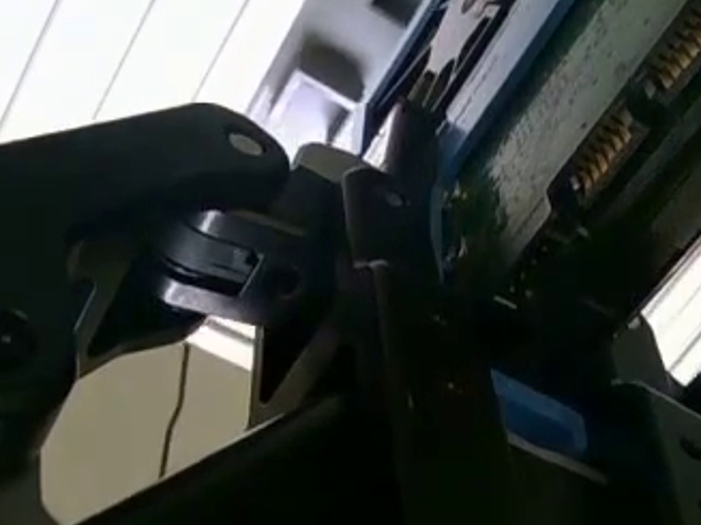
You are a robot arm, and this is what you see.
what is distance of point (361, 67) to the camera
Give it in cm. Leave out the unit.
43

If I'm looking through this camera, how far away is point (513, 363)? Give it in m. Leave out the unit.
0.11

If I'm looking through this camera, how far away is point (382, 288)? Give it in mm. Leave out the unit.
97

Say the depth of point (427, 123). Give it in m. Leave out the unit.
0.15

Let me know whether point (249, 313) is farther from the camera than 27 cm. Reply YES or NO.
NO.

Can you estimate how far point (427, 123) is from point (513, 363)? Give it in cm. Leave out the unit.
5

